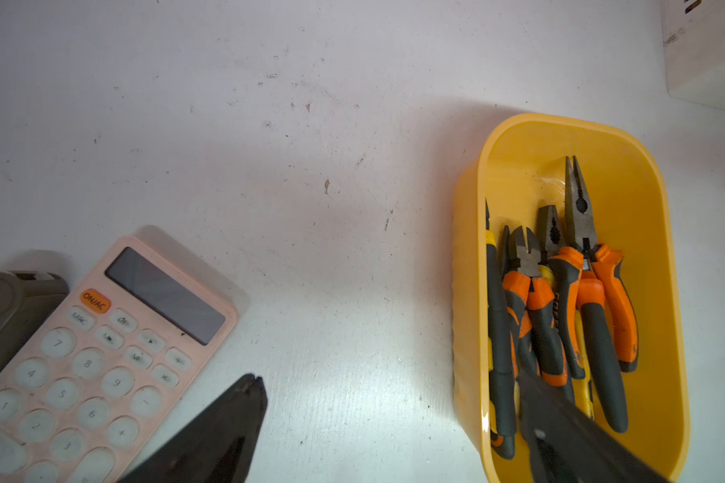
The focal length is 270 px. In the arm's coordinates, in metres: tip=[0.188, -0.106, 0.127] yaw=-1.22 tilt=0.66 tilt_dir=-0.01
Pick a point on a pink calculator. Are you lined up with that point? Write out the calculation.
Pink calculator: pixel (98, 376)
Going straight down, the gripper lands at: (347, 330)
Gap right in the picture ≈ -0.150 m
Gap up in the picture ≈ -0.017 m
Picture right, in the arm's axes = (cos(yaw), sin(yaw)) = (cos(-1.22), sin(-1.22)) = (0.344, -0.939)
Picture up, in the arm's axes = (-sin(yaw), cos(yaw)) = (0.939, 0.344)
Move = gap right × picture right + gap up × picture up = -0.150 × (0.344, -0.939) + (-0.017) × (0.939, 0.344) = (-0.068, 0.135) m
Target = tip + move = (0.188, -0.106) + (-0.068, 0.135) = (0.120, 0.029) m
Distance to move = √((-0.068)² + 0.135²) = 0.151 m
Lined up (within 0.02 m)? 0.151 ≥ 0.02, so no
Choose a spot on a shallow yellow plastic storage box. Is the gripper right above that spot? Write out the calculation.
Shallow yellow plastic storage box: pixel (516, 173)
Going straight down, the gripper lands at: (347, 330)
Gap right in the picture ≈ 0.153 m
Gap up in the picture ≈ 0.126 m
Picture right, in the arm's axes = (cos(yaw), sin(yaw)) = (cos(-1.22), sin(-1.22)) = (0.344, -0.939)
Picture up, in the arm's axes = (-sin(yaw), cos(yaw)) = (0.939, 0.344)
Move = gap right × picture right + gap up × picture up = 0.153 × (0.344, -0.939) + 0.126 × (0.939, 0.344) = (0.171, -0.100) m
Target = tip + move = (0.188, -0.106) + (0.171, -0.100) = (0.359, -0.206) m
Distance to move = √(0.171² + (-0.100)²) = 0.198 m
Lined up (within 0.02 m)? 0.198 ≥ 0.02, so no
